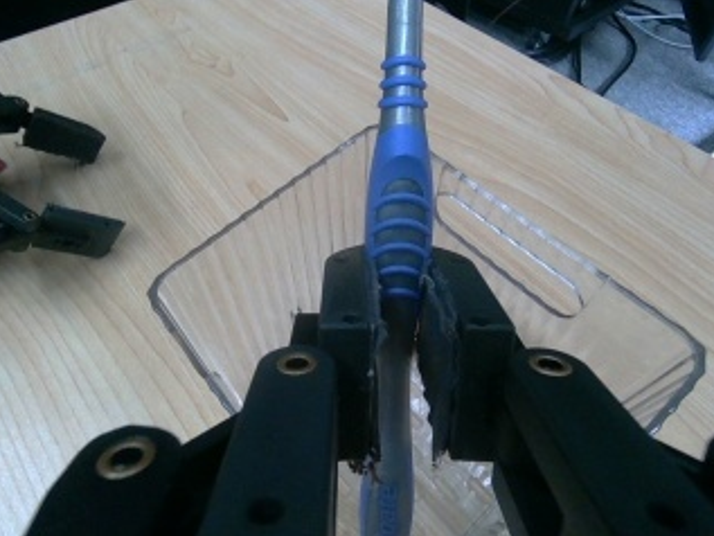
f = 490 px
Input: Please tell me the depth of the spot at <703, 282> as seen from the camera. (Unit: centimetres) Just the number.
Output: 26.5
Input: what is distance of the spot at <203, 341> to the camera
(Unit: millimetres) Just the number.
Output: 150
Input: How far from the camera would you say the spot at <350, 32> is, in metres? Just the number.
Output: 0.411
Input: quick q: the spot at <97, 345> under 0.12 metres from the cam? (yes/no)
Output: no
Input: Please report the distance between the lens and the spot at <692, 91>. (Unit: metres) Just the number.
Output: 1.454
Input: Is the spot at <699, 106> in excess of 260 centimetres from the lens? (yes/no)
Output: no
